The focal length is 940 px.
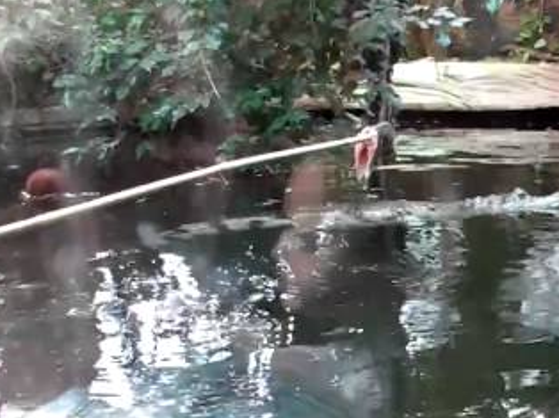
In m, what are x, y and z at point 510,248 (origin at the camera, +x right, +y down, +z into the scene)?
(0.72, 0.12, 2.89)

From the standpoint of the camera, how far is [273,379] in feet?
6.60

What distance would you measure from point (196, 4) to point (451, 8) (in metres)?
0.52

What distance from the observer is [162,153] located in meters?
2.07

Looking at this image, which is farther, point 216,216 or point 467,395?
point 216,216

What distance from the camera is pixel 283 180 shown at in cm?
256

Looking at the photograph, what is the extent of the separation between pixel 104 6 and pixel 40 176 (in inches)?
16.6

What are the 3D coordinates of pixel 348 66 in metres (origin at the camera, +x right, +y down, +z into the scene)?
(0.14, -0.30, 1.98)

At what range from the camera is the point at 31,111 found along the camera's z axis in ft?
5.91

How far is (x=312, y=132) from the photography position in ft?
6.96

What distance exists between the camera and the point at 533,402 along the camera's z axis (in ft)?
6.00

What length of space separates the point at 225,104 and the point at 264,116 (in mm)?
115

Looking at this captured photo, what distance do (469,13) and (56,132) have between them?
2.82 feet

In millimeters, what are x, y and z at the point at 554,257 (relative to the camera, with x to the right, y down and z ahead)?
(833, 145, 2794)

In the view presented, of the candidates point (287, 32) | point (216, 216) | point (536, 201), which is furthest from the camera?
point (536, 201)

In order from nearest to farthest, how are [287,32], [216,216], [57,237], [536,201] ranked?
[287,32] < [57,237] < [216,216] < [536,201]

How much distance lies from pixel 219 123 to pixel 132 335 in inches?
21.6

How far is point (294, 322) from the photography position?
233 cm

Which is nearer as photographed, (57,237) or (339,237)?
(57,237)

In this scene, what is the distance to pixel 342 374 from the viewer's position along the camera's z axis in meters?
2.02

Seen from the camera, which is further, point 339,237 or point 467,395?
point 339,237

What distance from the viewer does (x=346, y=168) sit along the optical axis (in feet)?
8.26

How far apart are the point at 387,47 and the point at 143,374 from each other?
85 centimetres
